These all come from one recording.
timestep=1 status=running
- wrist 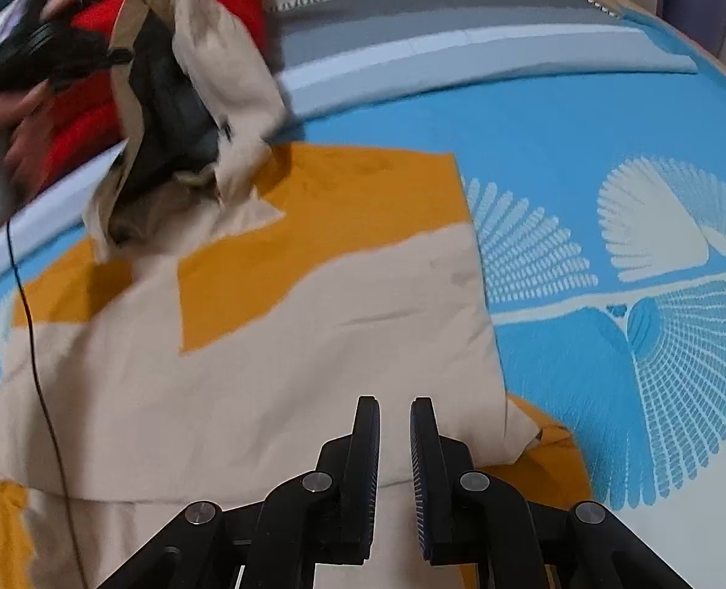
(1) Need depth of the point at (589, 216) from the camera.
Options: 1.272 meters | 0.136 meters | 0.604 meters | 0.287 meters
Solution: 0.287 meters
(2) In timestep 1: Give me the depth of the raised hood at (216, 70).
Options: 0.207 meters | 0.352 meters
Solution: 0.352 meters
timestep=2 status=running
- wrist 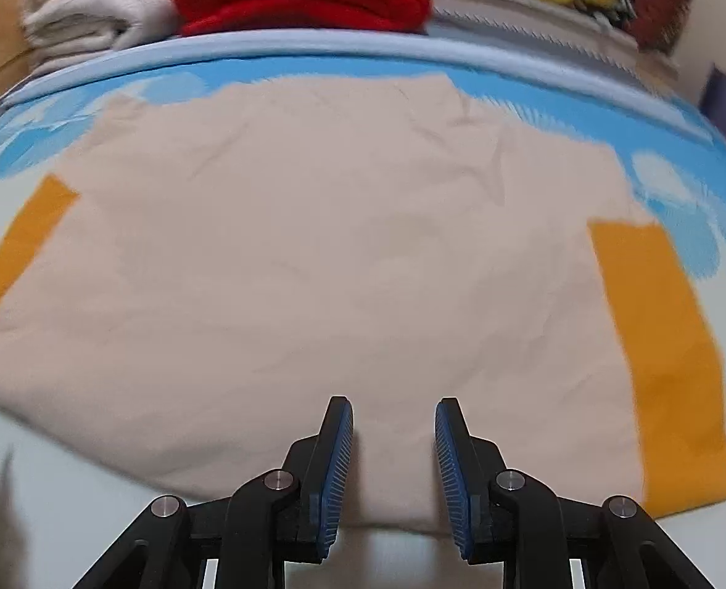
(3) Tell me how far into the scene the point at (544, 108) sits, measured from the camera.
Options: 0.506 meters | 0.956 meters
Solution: 0.506 meters
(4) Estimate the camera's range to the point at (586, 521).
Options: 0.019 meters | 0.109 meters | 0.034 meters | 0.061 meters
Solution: 0.061 meters
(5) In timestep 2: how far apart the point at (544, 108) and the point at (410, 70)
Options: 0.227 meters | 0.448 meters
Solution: 0.227 meters
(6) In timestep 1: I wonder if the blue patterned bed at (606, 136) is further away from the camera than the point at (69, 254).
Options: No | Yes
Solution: No
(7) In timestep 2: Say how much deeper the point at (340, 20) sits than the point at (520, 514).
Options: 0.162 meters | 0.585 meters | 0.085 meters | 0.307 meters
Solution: 0.585 meters
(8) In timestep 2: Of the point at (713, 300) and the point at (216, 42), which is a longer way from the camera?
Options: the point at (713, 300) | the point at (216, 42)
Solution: the point at (216, 42)
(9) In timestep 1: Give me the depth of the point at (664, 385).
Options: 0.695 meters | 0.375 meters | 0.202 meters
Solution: 0.202 meters
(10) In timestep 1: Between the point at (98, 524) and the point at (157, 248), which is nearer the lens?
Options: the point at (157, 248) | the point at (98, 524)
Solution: the point at (98, 524)
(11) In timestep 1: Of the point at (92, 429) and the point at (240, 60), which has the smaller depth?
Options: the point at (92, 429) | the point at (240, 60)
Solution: the point at (92, 429)
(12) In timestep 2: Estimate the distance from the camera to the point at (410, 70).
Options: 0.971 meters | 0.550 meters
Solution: 0.550 meters
